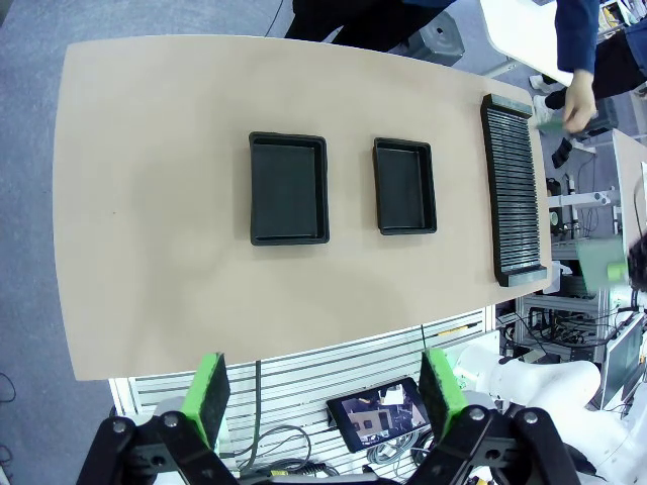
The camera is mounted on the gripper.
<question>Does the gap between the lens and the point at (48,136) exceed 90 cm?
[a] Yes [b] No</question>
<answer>a</answer>
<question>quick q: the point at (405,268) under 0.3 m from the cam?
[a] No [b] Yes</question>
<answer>a</answer>
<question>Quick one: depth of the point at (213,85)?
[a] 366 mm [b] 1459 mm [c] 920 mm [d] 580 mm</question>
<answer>d</answer>
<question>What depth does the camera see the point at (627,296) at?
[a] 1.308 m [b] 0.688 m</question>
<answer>a</answer>
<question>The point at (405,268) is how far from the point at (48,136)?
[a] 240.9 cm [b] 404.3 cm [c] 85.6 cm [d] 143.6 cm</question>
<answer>d</answer>
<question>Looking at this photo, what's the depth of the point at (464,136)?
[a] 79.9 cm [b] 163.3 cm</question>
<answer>a</answer>
